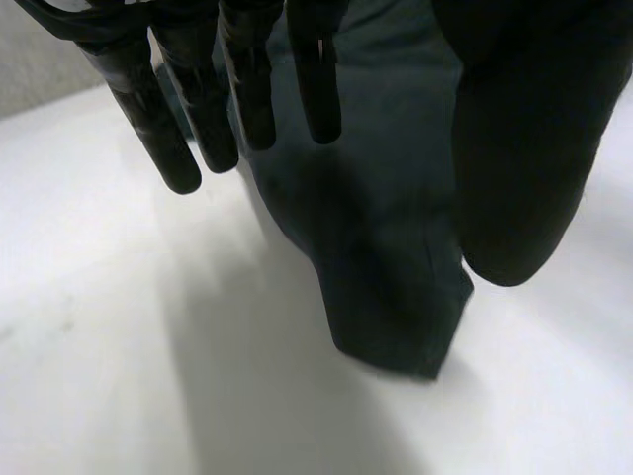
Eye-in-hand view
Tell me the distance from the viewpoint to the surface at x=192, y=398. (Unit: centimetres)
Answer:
Looks like 22 cm.
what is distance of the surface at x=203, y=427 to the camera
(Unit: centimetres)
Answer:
About 21 cm.
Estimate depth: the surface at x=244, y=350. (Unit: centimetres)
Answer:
Approximately 24 cm.
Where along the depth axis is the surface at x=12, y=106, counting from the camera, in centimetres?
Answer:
The depth is 62 cm.
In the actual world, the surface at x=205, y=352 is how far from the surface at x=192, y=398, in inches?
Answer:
Roughly 1 in in a straight line.
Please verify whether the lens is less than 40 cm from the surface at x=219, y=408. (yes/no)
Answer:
Yes.
